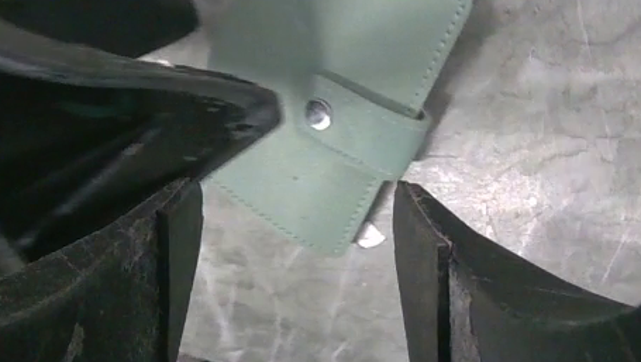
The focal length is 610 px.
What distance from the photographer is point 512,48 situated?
0.573 ft

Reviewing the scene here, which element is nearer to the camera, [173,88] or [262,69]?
[173,88]

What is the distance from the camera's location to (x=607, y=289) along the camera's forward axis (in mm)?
183

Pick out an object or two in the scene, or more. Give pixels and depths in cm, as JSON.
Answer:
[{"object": "card holder", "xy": [331, 55], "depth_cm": 19.4}]

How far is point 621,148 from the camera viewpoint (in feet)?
0.55

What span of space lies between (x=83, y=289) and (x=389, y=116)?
0.393 ft

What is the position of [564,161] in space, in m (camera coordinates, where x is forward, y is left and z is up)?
(0.177, -0.071, 0.006)

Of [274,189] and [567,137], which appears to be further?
[274,189]

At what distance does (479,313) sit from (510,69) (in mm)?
121

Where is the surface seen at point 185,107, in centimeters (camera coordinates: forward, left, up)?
(15.7, 3.5, 1.9)

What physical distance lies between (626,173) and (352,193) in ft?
0.27

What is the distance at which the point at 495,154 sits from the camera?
0.19 metres

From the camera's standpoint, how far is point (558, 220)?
0.603 ft

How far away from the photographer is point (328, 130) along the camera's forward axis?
19.7 cm

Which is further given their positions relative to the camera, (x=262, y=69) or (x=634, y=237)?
(x=262, y=69)

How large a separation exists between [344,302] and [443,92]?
9.1cm

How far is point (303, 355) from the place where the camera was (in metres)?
0.25

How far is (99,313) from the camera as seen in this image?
85 millimetres
